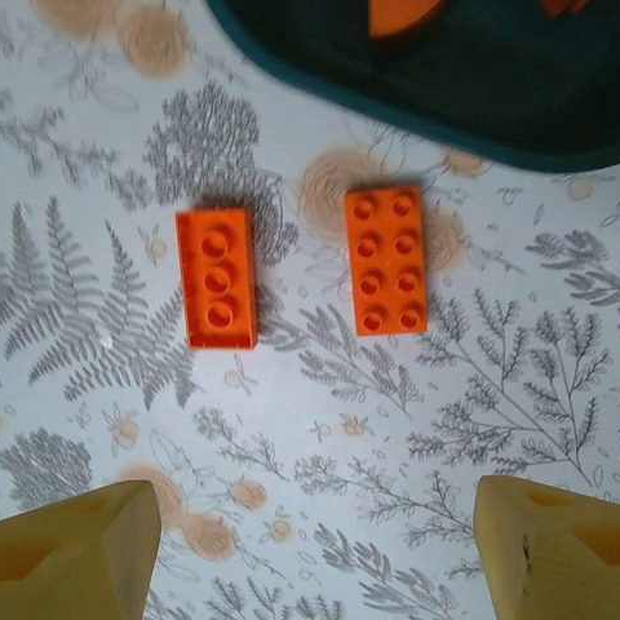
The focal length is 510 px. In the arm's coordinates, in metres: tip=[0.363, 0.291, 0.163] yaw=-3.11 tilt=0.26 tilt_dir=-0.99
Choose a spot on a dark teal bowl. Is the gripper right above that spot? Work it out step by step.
Dark teal bowl: at (474, 110)
Where the gripper would land: (353, 323)
Gap right in the image ≈ 0.049 m
Gap up in the image ≈ 0.088 m
Image right, in the arm's axes = (cos(yaw), sin(yaw)) = (cos(-3.11), sin(-3.11)) = (-1.000, -0.032)
Image up, in the arm's axes = (-sin(yaw), cos(yaw)) = (0.032, -1.000)
Move = gap right × image right + gap up × image up = 0.049 × (-1.000, -0.032) + 0.088 × (0.032, -1.000) = (-0.046, -0.090) m
New position = tip + move = (0.363, 0.291) + (-0.046, -0.090) = (0.317, 0.201) m
Length of the move = √((-0.046)² + (-0.090)²) = 0.101 m
Lined up (within 0.02 m)? 0.101 ≥ 0.02, so no
